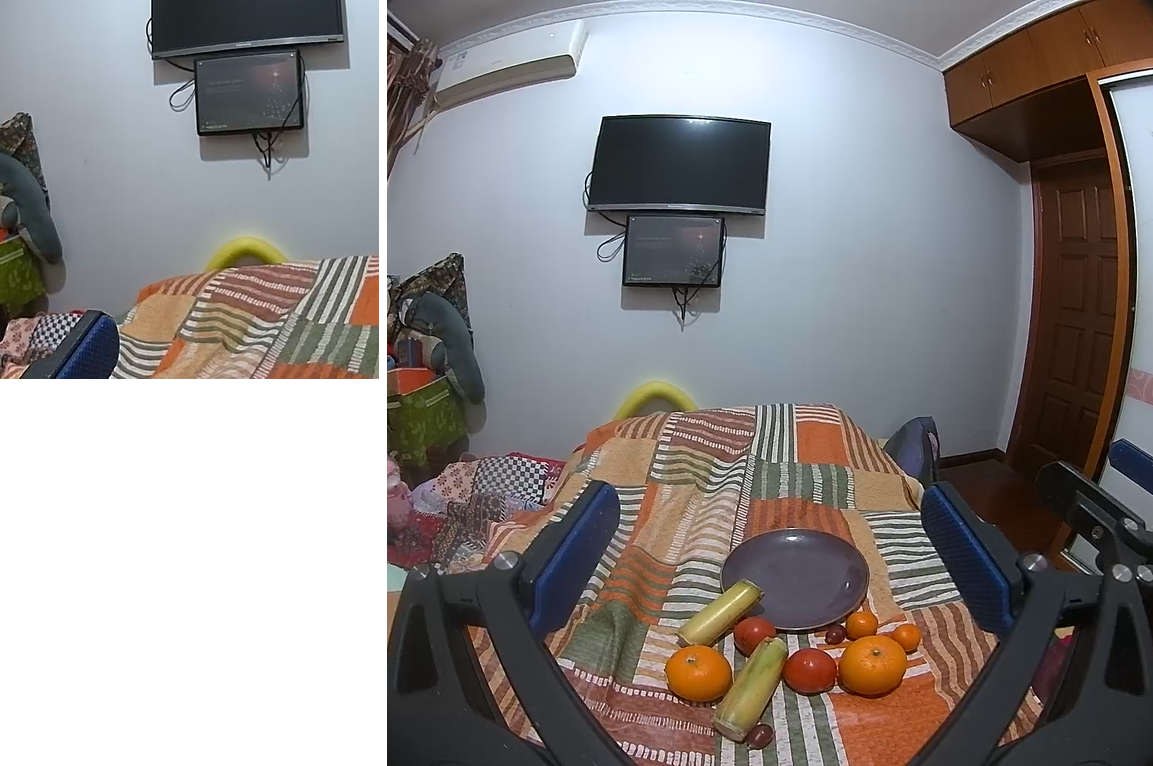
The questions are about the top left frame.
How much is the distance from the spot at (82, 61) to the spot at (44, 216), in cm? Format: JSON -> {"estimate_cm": 67.3}
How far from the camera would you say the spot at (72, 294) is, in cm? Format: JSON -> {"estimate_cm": 184.6}
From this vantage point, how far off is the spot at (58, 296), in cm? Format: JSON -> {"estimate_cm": 187.6}
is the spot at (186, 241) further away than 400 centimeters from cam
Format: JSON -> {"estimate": false}
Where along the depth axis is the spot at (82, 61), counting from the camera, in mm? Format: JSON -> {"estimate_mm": 1694}
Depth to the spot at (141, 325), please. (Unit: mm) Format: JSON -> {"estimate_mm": 753}
